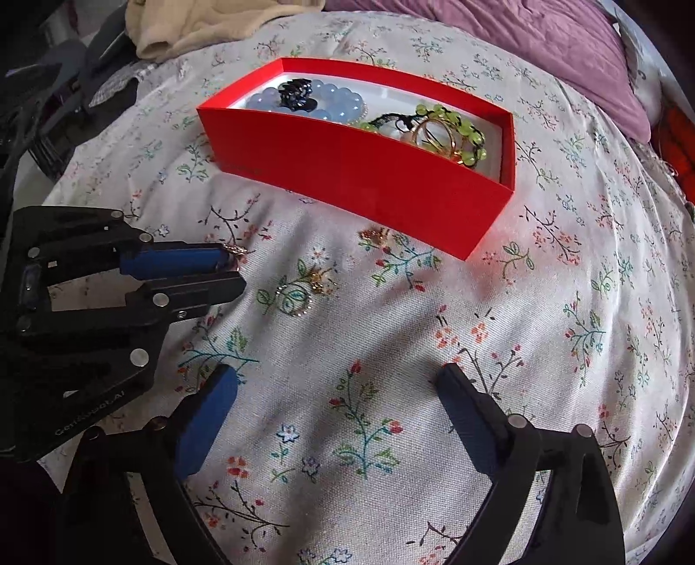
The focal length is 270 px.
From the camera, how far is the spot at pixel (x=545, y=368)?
Roughly 10.6 cm.
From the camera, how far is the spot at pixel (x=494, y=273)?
Roughly 12.8 cm.
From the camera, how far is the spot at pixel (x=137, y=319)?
Roughly 7.7 cm.
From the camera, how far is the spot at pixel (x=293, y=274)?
Roughly 13.4 cm.
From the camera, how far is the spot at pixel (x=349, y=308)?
Roughly 12.6 cm.
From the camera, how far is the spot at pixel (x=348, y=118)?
Roughly 13.2 cm.
